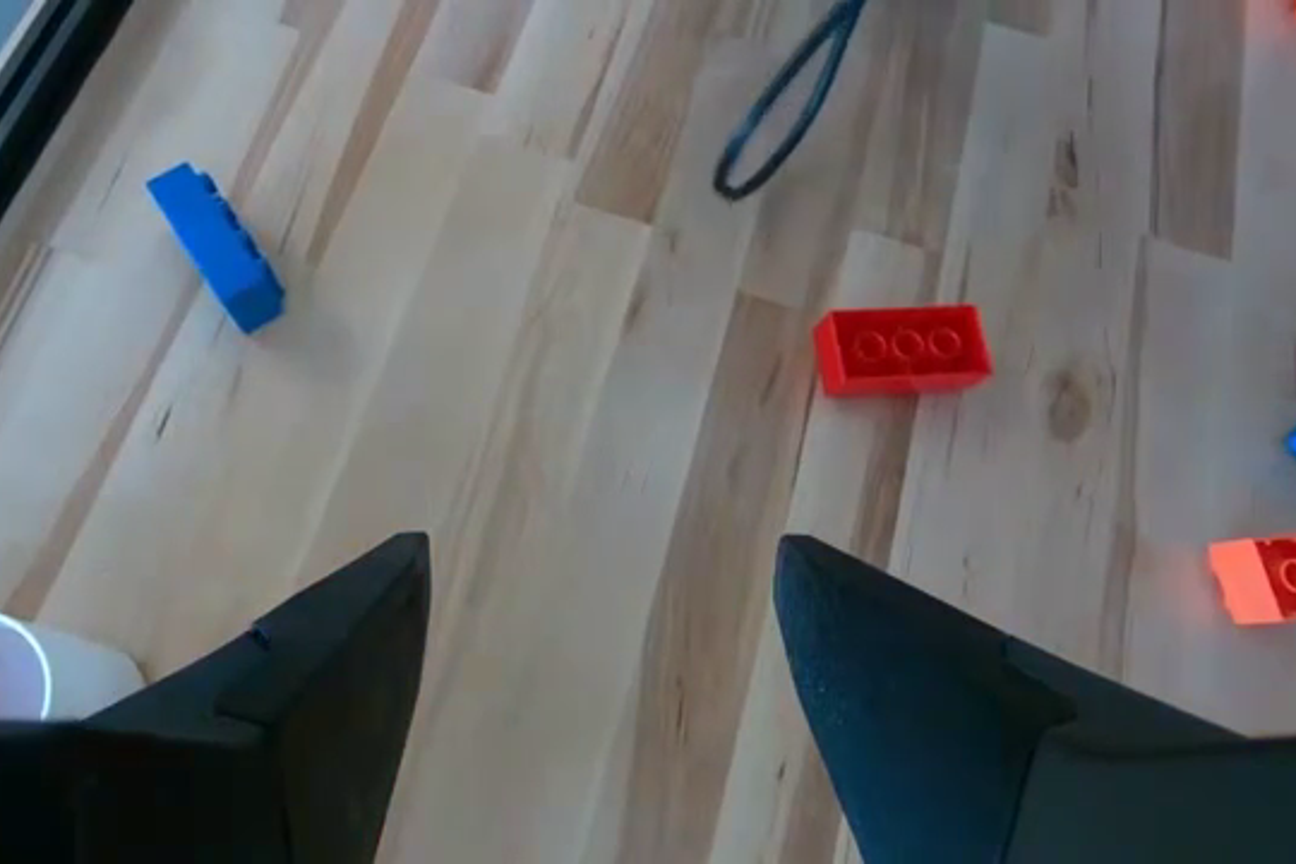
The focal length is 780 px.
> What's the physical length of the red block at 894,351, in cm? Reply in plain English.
That's around 6.9 cm.
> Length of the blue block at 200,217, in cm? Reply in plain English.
Approximately 7.1 cm.
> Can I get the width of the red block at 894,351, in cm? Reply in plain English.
That'd be about 3.5 cm.
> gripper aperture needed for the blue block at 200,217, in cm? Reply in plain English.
Looks like 2.2 cm.
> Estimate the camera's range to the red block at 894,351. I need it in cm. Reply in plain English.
That's 31.7 cm.
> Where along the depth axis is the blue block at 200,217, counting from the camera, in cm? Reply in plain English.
About 30.9 cm from the camera.
